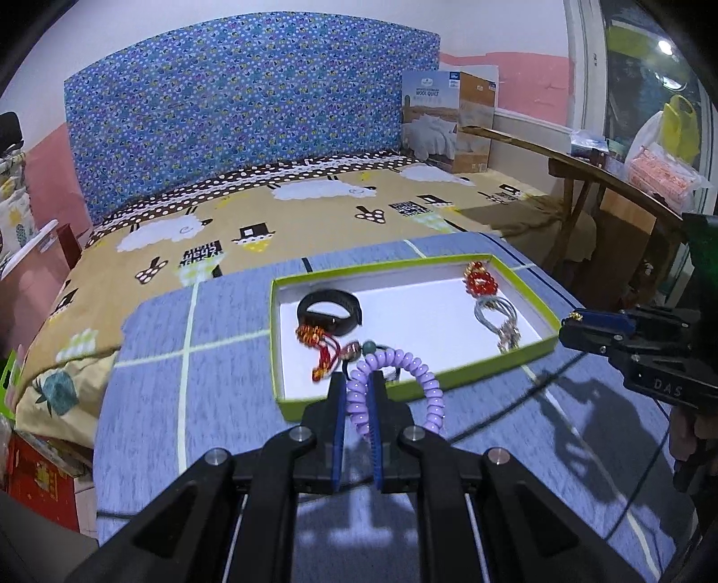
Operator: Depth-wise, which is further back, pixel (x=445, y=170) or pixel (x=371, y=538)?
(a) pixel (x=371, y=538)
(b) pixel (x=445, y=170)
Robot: (b)
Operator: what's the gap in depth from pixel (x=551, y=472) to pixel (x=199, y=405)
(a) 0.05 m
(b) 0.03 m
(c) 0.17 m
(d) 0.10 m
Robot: (a)
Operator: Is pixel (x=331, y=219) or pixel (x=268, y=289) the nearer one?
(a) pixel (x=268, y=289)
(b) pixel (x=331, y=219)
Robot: (a)
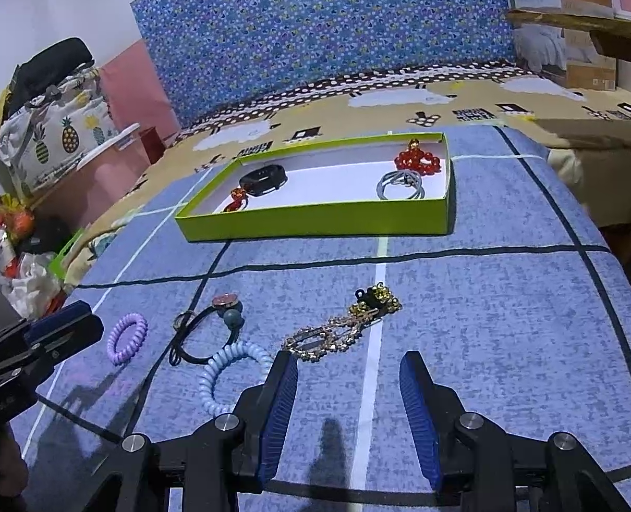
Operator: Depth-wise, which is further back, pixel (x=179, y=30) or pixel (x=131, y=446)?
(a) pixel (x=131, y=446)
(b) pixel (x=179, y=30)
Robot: (b)
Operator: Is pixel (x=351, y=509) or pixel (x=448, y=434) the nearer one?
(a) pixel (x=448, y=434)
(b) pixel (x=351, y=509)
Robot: (a)
